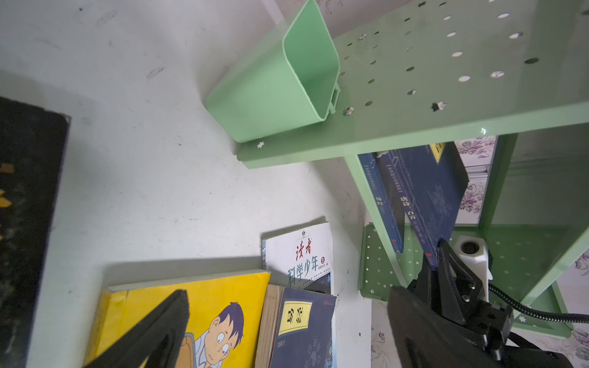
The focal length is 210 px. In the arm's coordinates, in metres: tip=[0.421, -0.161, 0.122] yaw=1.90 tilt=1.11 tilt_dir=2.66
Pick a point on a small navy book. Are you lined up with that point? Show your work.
Small navy book: pixel (303, 331)
Spot straight below the gripper: (163, 271)
Offset right in the picture ≈ 0.183 m
Offset up in the picture ≈ -0.099 m
Picture right, in the arm's axes = (cos(yaw), sin(yaw)) = (cos(1.90), sin(1.90)) = (-0.323, 0.946)
Picture up, in the arm's axes = (-sin(yaw), cos(yaw)) = (-0.946, -0.323)
Move = offset right × picture right + offset up × picture up = 0.183 × (-0.323, 0.946) + (-0.099) × (-0.946, -0.323) = (0.035, 0.205) m
Target = tip + move = (0.421, -0.161) + (0.035, 0.205) = (0.456, 0.044) m
Distance to move = √(0.035² + 0.205²) = 0.208 m
Lined up (within 0.02 m)? 0.208 ≥ 0.02, so no
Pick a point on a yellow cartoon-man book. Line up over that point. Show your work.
Yellow cartoon-man book: pixel (225, 297)
Spot straight below the gripper: (163, 271)
Offset right in the picture ≈ 0.048 m
Offset up in the picture ≈ -0.026 m
Picture right, in the arm's axes = (cos(yaw), sin(yaw)) = (cos(1.90), sin(1.90)) = (-0.323, 0.946)
Picture up, in the arm's axes = (-sin(yaw), cos(yaw)) = (-0.946, -0.323)
Move = offset right × picture right + offset up × picture up = 0.048 × (-0.323, 0.946) + (-0.026) × (-0.946, -0.323) = (0.009, 0.054) m
Target = tip + move = (0.421, -0.161) + (0.009, 0.054) = (0.430, -0.107) m
Distance to move = √(0.009² + 0.054²) = 0.055 m
Lined up before the move (within 0.02 m)? 0.055 ≥ 0.02, so no
